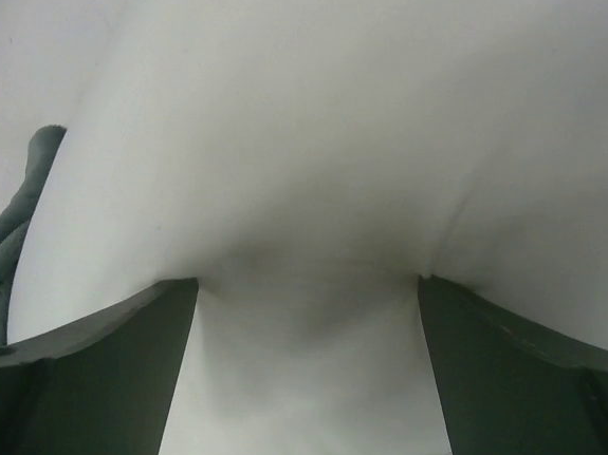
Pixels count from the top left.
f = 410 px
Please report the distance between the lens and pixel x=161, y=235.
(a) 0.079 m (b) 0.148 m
b
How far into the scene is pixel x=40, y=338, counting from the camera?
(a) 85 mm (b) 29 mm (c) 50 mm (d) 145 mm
a
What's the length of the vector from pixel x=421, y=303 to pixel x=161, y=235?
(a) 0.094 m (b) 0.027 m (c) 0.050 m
a
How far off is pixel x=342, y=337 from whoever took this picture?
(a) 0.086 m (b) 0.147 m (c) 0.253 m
b
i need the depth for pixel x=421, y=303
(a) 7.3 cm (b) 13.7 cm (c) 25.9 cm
b
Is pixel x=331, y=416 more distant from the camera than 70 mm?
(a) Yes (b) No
a
